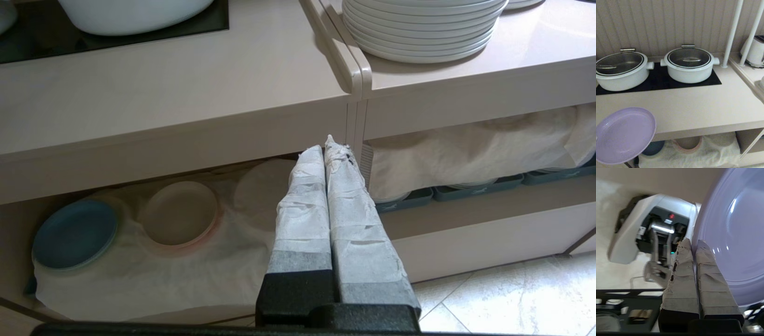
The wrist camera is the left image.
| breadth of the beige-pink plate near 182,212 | 8 inches. |
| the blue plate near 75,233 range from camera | 31 inches. |
